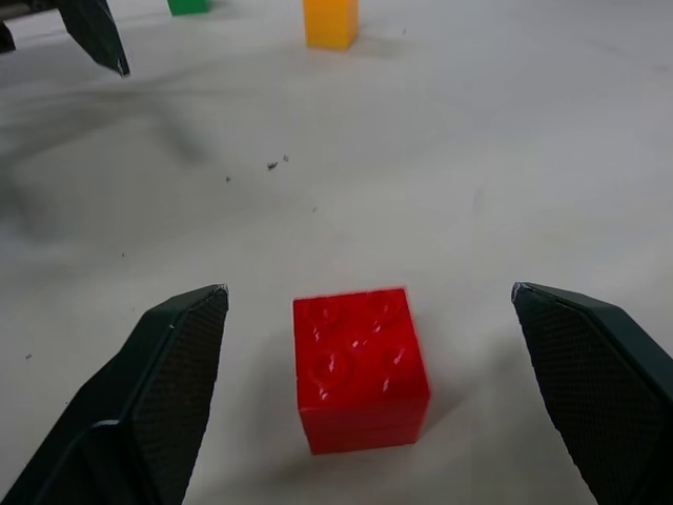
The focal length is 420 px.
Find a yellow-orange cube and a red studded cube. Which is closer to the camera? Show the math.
Yellow-orange cube: pixel (330, 20), depth ≈ 26.7 cm
Red studded cube: pixel (363, 389), depth ≈ 8.8 cm
Depths: 8.8 < 26.7
Closer to the camera: red studded cube
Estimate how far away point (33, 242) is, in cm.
16.8
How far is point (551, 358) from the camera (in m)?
0.085
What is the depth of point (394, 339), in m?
0.096
